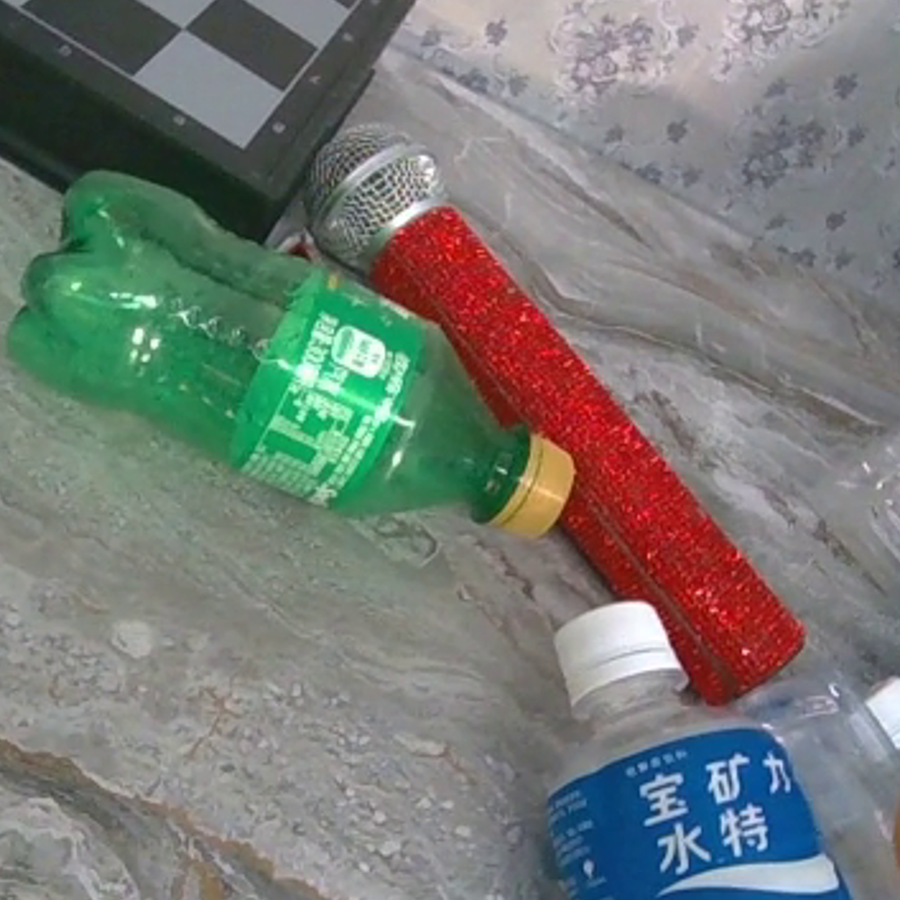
<question>A tool is carried from the red glitter microphone at pixel column 569, row 432 straight over to the green bottle at pixel column 289, row 368. Does it head left or right in the picture?</question>
<answer>left</answer>
<question>If a person has spotted the green bottle at pixel column 289, row 368, is looking rightward in the picture the right advice for finding the red glitter microphone at pixel column 569, row 432?</question>
<answer>yes</answer>
